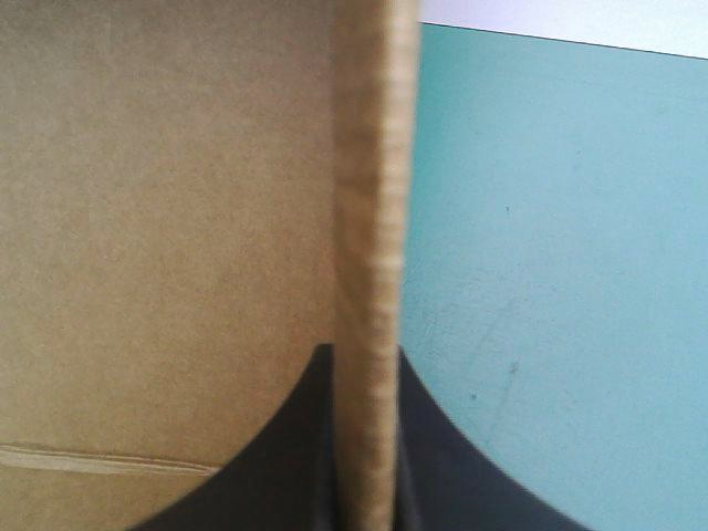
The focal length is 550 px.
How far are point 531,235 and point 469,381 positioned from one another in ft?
0.464

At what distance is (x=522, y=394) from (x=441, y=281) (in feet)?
0.364

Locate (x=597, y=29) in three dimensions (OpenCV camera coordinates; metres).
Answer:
(0.253, -0.218, 0.570)

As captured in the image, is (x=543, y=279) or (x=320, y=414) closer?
(x=320, y=414)

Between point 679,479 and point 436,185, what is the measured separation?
0.974 feet

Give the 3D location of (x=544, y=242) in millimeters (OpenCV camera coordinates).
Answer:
(166, 3, 475)

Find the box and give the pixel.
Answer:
[167,221]

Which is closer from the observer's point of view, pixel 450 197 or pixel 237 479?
pixel 237 479

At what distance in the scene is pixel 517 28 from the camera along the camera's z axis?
599mm

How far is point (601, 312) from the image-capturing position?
1.440 feet

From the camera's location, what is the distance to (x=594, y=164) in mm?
505

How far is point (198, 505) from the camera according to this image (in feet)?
0.209

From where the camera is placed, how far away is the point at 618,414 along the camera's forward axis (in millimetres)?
401

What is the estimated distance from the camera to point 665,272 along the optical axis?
447 mm

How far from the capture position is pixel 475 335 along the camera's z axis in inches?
17.52

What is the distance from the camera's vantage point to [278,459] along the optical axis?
0.245 ft

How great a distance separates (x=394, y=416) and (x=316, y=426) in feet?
0.041

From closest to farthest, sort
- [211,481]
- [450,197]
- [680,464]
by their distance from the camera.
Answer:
[211,481]
[680,464]
[450,197]
